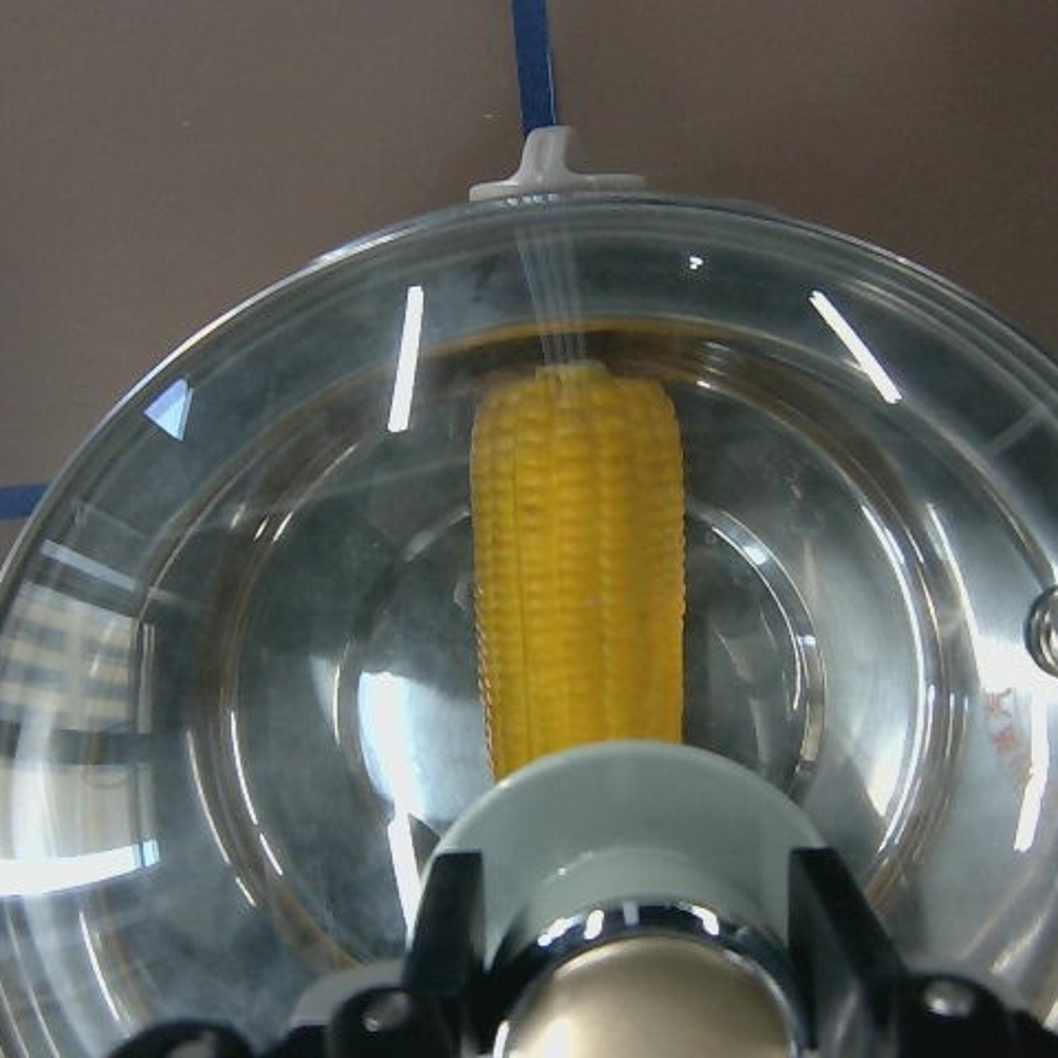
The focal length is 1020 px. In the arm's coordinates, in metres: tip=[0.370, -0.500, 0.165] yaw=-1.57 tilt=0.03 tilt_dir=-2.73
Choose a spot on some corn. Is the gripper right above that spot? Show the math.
Corn: at (576, 452)
Spot straight below the gripper: (635, 905)
Gap right in the picture ≈ -0.006 m
Gap up in the picture ≈ 0.068 m
Picture right, in the arm's axes = (cos(yaw), sin(yaw)) = (cos(-1.57), sin(-1.57)) = (0.001, -1.000)
Picture up, in the arm's axes = (-sin(yaw), cos(yaw)) = (1.000, 0.001)
Move = gap right × picture right + gap up × picture up = -0.006 × (0.001, -1.000) + 0.068 × (1.000, 0.001) = (0.068, 0.006) m
Target = tip + move = (0.370, -0.500) + (0.068, 0.006) = (0.438, -0.494) m
Length of the move = √(0.068² + 0.006²) = 0.068 m
Lined up (within 0.02 m)? 0.068 ≥ 0.02, so no
